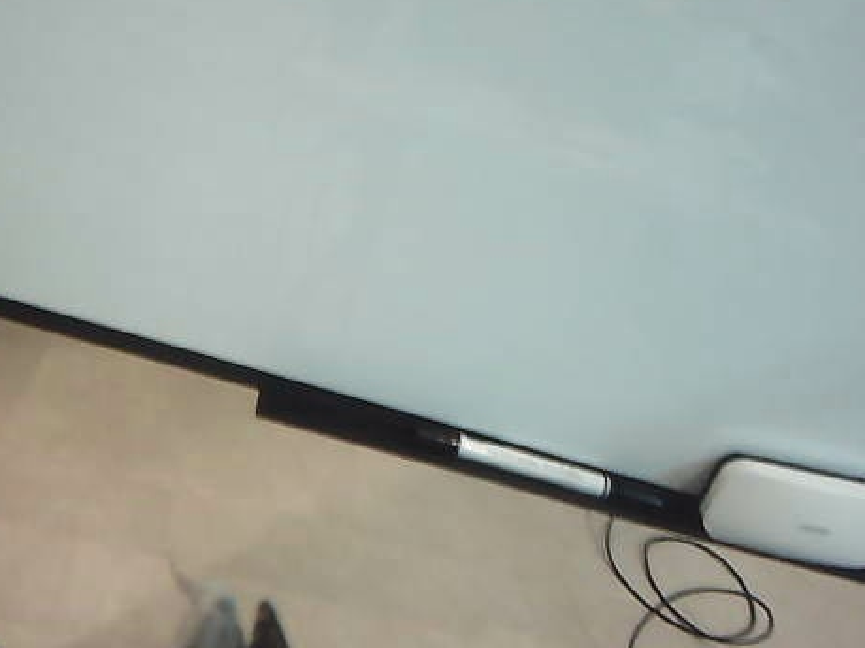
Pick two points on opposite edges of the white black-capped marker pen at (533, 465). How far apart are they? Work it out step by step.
True span ≈ 13.6 cm
Endpoints: (420, 433), (610, 487)
Span in pixels = sqrt((610 - 420)^2 + (487 - 433)^2) = 198 px
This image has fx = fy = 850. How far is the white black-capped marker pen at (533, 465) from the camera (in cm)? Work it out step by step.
Depth = focal length * true span / span in pixels = 850 * 13.6 / 198 = 58.4 cm
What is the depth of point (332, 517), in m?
1.462
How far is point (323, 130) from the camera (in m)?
0.493
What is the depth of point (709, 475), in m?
0.589
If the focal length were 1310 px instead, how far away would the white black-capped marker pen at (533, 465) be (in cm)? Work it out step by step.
Depth = focal length * true span / span in pixels = 1310 * 13.6 / 198 = 90.0 cm
